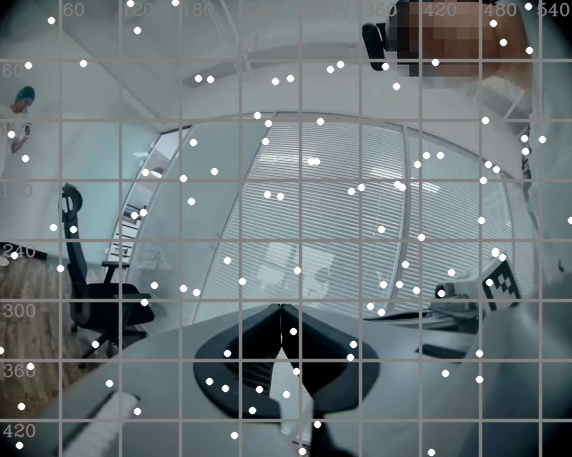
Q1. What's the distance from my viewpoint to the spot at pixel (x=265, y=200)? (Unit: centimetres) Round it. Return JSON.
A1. {"result_cm": 101}

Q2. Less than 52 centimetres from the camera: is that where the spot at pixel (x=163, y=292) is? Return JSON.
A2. {"result": false}

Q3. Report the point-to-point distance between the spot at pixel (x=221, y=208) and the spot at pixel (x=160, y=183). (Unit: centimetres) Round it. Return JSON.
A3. {"result_cm": 107}

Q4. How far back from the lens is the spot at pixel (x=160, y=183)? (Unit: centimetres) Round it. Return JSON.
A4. {"result_cm": 139}

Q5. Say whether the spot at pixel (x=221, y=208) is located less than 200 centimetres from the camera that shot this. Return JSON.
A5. {"result": true}

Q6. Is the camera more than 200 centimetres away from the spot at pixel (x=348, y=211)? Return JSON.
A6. {"result": false}

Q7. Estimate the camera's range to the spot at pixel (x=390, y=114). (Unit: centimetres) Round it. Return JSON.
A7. {"result_cm": 97}

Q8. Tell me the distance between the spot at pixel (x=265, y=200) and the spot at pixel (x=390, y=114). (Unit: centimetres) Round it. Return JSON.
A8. {"result_cm": 128}

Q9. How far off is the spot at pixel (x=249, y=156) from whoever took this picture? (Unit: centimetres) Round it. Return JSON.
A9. {"result_cm": 116}

